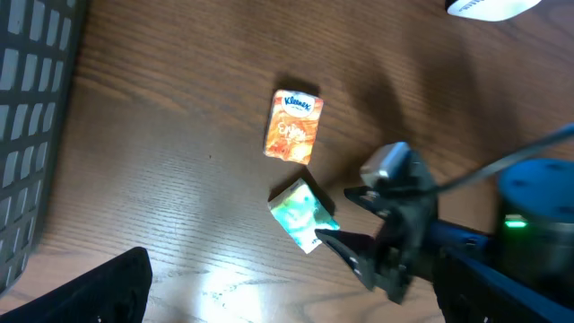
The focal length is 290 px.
the orange packet at [298, 107] grasp width (centimeters) = 5.1
the green packet at [300, 212]–the orange packet at [298, 107] distance (centimeters) = 11.7
the green packet at [300, 212] camera range (centimeters) = 33.1
depth reading for the orange packet at [298, 107] (centimeters) = 31.1
